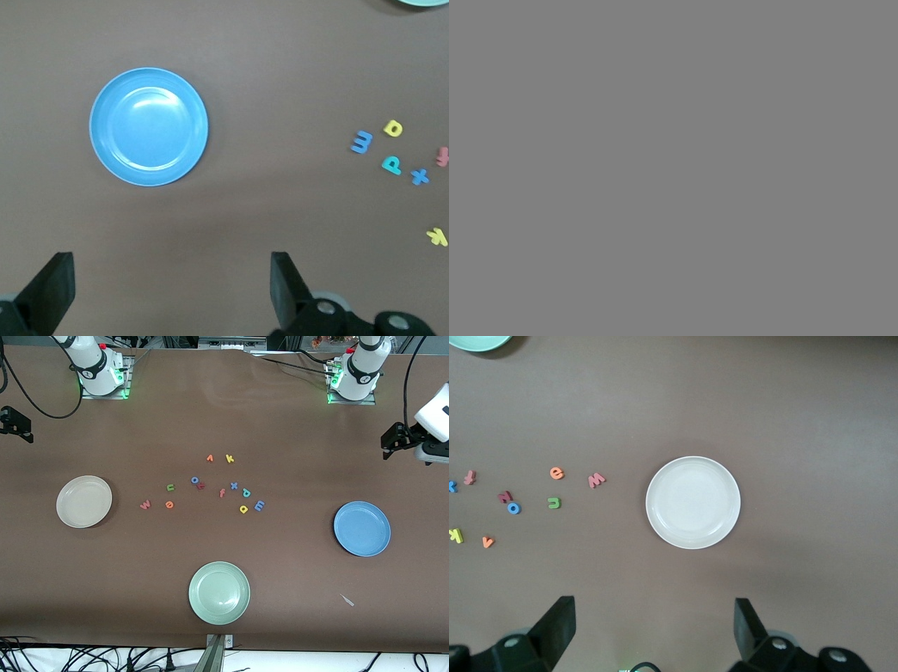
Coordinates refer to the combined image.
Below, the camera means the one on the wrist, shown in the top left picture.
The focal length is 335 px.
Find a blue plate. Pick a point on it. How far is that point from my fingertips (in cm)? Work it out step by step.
Where the fingertips would meet: at (173, 259), depth ≈ 16.4 cm
Blue plate: at (148, 126), depth ≈ 57.2 cm
Ahead = object depth - fingertip depth = 57.2 - 16.4 = 40.8 cm
Right of the fingertips ≈ -6.9 cm
Down from the fingertips ≈ -7.4 cm
Straight-line distance = √(ahead² + right² + down²) = √(40.8² + (-6.9)² + (-7.4)²) = 42.0 cm
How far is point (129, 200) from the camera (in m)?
0.589
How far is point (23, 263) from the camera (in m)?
0.602
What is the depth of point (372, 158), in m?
0.573
